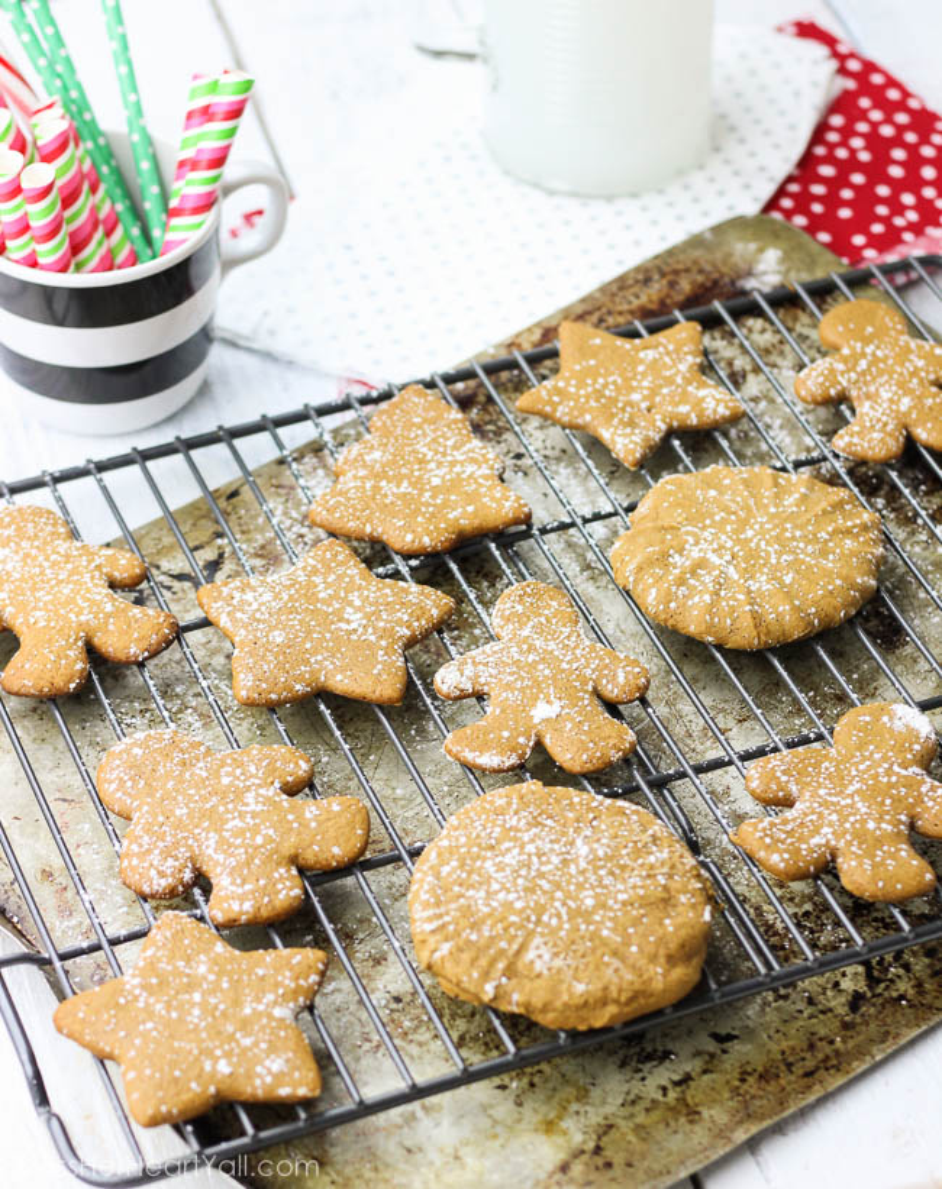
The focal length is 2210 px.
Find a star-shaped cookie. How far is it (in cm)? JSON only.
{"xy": [202, 1023], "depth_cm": 62.4}
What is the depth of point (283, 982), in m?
0.634
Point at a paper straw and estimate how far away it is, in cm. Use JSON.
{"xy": [209, 160], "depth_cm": 77.6}
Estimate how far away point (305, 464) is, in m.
0.803
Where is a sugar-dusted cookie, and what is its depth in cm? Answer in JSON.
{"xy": [560, 908], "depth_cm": 63.7}
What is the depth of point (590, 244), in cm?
89.5
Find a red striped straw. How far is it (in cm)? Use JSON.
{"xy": [96, 188], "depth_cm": 79.6}
